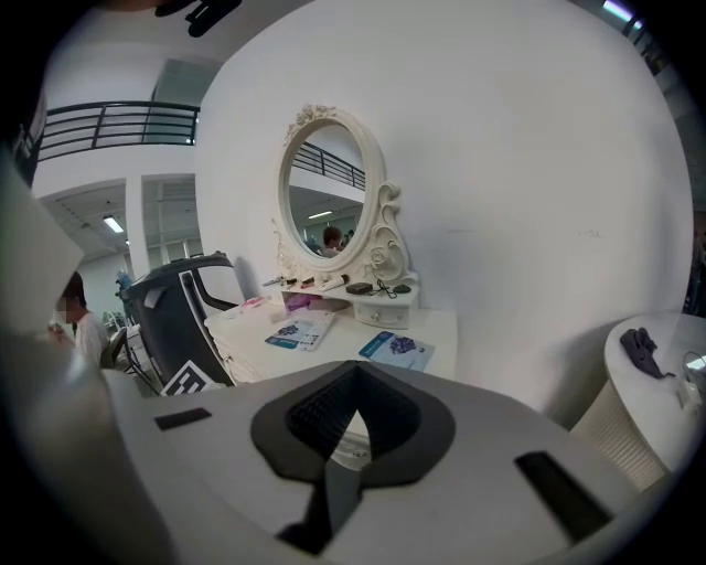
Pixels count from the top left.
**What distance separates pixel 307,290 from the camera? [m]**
0.598 meters

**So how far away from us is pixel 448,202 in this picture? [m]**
0.414 meters

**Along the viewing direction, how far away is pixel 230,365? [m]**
0.538 meters

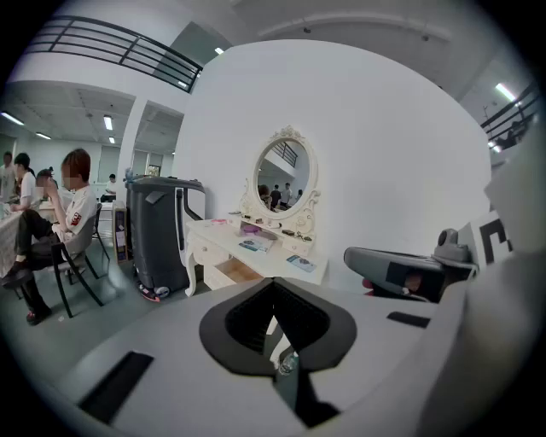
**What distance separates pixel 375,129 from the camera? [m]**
0.586 meters

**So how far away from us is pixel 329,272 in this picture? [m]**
0.800 meters

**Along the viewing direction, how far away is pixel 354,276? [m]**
0.723 meters

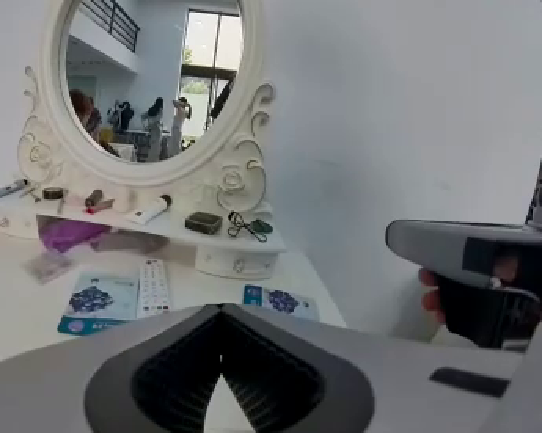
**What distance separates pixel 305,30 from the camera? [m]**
0.463 meters

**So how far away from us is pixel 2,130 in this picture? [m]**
0.350 meters

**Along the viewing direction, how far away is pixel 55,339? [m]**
0.225 meters

